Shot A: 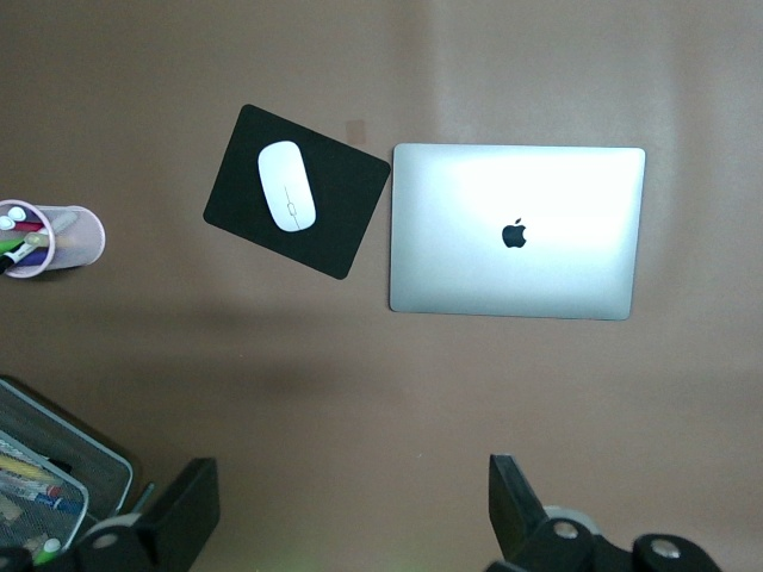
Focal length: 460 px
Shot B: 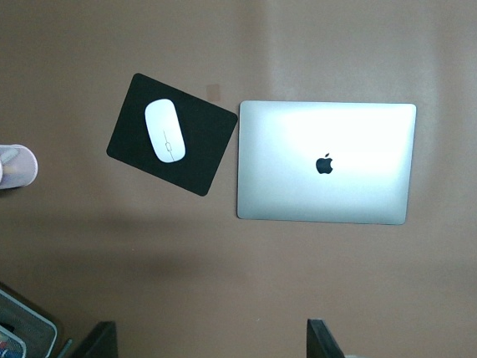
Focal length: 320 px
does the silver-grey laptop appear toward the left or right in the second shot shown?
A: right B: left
A
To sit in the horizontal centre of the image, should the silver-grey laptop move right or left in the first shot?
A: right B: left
B
